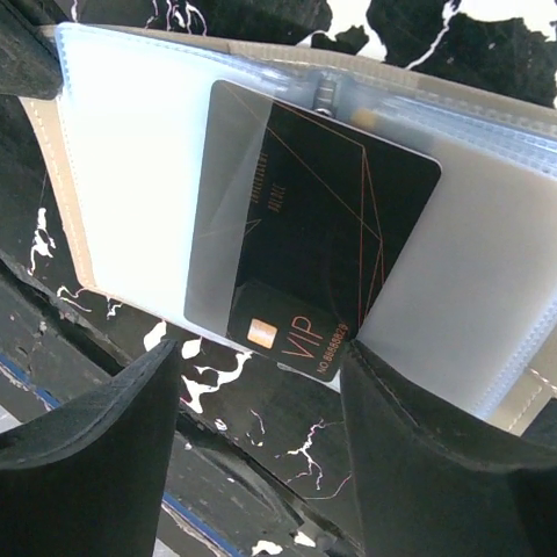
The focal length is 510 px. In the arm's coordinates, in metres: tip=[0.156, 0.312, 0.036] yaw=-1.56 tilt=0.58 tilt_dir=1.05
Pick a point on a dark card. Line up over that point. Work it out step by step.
Dark card: at (313, 190)
Going straight down, the gripper lands at: (273, 331)
Gap right in the picture ≈ 0.013 m
Gap up in the picture ≈ 0.051 m
Picture right, in the arm's axes = (cos(yaw), sin(yaw)) = (cos(-1.56), sin(-1.56)) = (0.011, -1.000)
Picture up, in the arm's axes = (-sin(yaw), cos(yaw)) = (1.000, 0.011)
Move = gap right · picture right + gap up · picture up = 0.013 · (0.011, -1.000) + 0.051 · (1.000, 0.011) = (0.051, -0.012) m
Target = tip + move = (0.156, 0.312) + (0.051, -0.012) = (0.207, 0.300) m
Length of the move = √(0.051² + (-0.012)²) = 0.052 m
Lined up before the move (within 0.02 m)? 0.052 ≥ 0.02, so no
